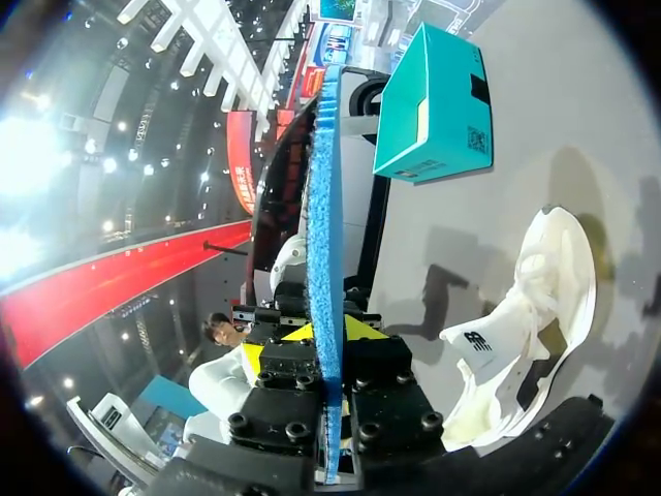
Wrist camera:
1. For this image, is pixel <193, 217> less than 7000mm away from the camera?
Yes.
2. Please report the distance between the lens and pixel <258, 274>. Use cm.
263.9cm.
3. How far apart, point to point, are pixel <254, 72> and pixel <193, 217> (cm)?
424.7cm.
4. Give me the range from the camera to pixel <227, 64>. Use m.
3.903m.
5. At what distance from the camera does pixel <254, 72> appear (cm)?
446.9cm.
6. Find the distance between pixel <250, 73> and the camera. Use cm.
443.5cm.
